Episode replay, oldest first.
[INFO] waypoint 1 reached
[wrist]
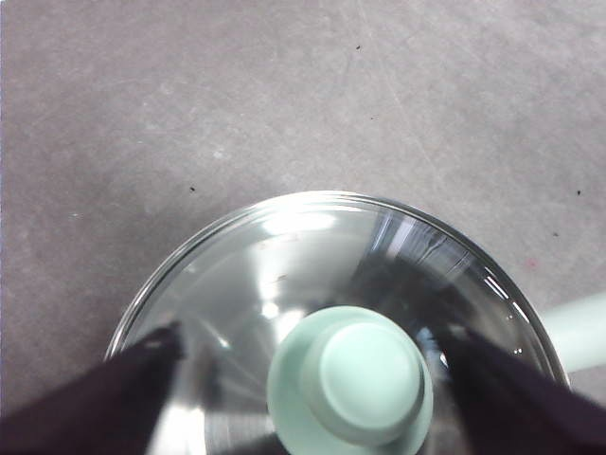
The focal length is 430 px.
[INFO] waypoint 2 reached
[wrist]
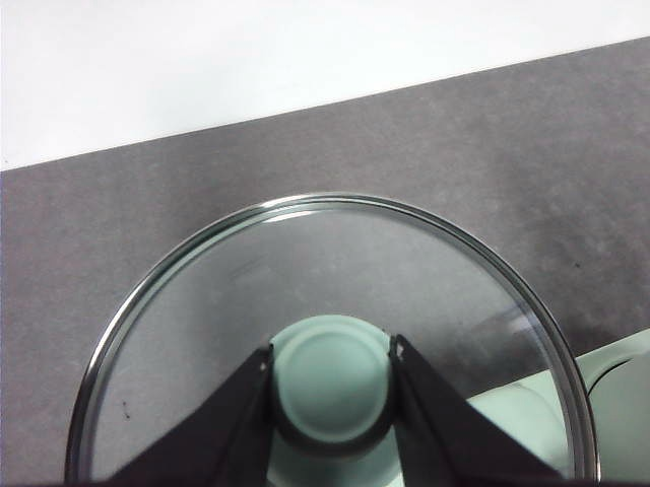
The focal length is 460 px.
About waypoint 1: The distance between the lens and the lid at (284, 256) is 16.5 cm.
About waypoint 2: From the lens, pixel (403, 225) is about 17.6 cm away.
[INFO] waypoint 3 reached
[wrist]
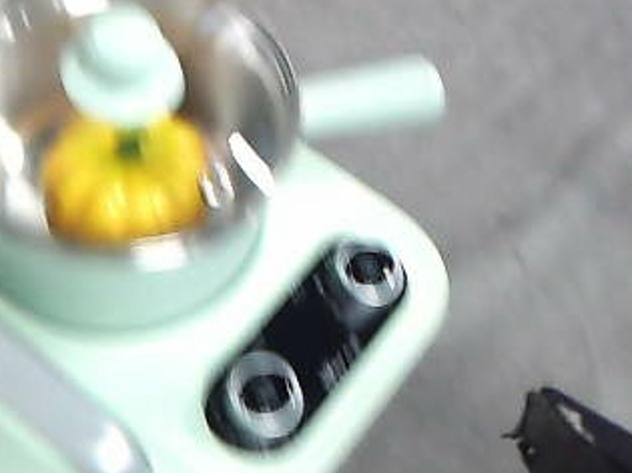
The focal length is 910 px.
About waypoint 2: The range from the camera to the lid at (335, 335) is 10.8 cm.
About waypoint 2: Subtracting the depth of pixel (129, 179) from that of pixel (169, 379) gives -10.2 cm.
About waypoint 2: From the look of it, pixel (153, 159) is 51.0 cm from the camera.
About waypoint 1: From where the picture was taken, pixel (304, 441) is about 11.9 cm away.
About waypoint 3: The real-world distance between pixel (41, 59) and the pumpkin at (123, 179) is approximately 6.5 cm.
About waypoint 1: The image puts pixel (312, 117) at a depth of 38.5 cm.
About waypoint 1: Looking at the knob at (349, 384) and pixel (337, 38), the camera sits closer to the knob at (349, 384).
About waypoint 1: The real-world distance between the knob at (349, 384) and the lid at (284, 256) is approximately 6.6 cm.
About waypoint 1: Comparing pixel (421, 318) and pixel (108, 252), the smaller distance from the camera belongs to pixel (421, 318).
